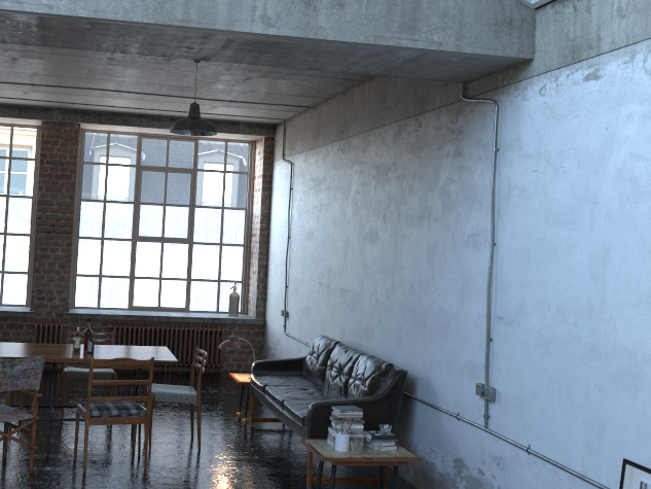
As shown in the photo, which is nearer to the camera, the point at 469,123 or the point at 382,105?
the point at 469,123

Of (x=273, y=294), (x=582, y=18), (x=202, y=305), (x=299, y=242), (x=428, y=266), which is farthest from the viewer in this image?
(x=202, y=305)

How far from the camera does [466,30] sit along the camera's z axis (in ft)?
20.5

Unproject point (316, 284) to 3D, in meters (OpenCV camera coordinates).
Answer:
(-0.12, 0.50, 11.60)

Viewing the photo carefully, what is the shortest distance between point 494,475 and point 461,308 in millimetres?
1310

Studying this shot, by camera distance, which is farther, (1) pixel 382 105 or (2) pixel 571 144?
(1) pixel 382 105

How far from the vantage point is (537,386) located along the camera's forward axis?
6.21 meters

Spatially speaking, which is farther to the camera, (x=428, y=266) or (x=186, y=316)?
(x=186, y=316)

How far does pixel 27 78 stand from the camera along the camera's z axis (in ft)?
35.4

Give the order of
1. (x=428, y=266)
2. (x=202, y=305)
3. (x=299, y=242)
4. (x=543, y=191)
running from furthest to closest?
(x=202, y=305), (x=299, y=242), (x=428, y=266), (x=543, y=191)

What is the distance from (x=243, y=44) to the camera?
6221mm

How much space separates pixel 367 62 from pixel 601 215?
6.87ft

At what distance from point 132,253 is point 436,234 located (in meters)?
7.79

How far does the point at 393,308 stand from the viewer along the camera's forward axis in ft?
29.2

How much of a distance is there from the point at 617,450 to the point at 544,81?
7.94ft

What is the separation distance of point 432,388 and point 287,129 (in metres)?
6.51

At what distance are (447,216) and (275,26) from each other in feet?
8.42

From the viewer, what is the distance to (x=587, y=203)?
5695 mm

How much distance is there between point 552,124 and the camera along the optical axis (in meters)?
6.12

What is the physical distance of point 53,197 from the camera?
44.3 feet

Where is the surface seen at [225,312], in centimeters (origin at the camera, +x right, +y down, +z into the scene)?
(-164, 111, 1501)

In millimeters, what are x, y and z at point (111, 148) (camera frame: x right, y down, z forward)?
(-3458, -1542, 14482)

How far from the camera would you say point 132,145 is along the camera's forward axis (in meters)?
14.6
